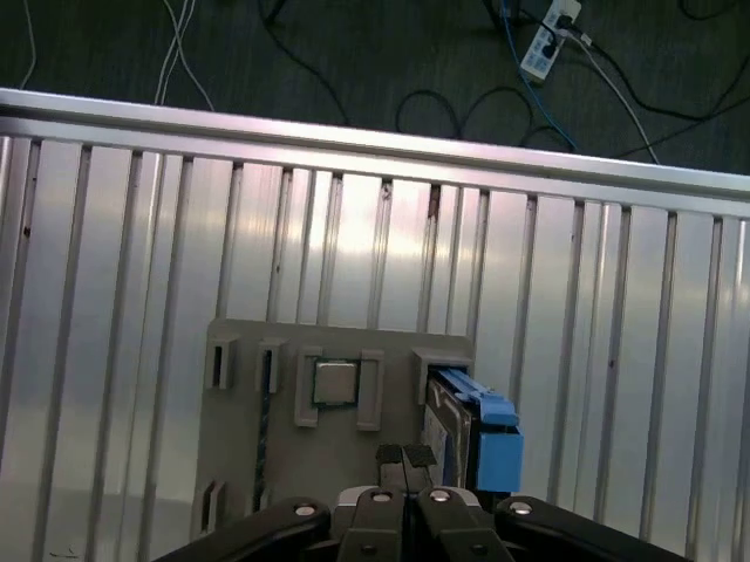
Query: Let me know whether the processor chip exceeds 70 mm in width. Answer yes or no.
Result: no
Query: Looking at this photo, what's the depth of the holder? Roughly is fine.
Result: 356 mm
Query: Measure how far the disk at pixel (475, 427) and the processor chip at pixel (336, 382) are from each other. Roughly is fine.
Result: 155 mm
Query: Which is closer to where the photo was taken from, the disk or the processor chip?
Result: the disk
